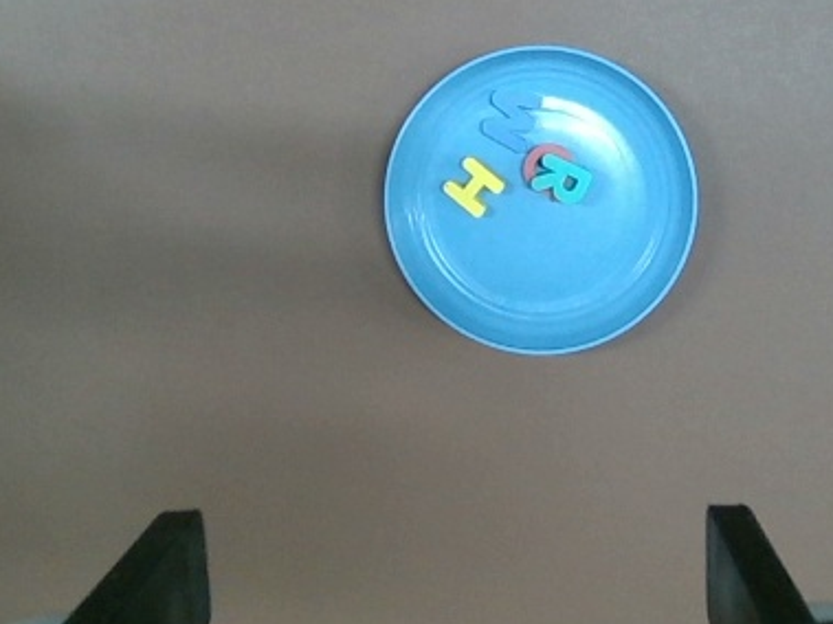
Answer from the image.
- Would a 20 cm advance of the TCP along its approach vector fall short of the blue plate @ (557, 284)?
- Yep.
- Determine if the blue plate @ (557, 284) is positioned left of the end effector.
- Nope.
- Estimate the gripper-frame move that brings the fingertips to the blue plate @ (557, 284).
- Right: 4.2 cm / down: 3.5 cm / forward: 39.4 cm.
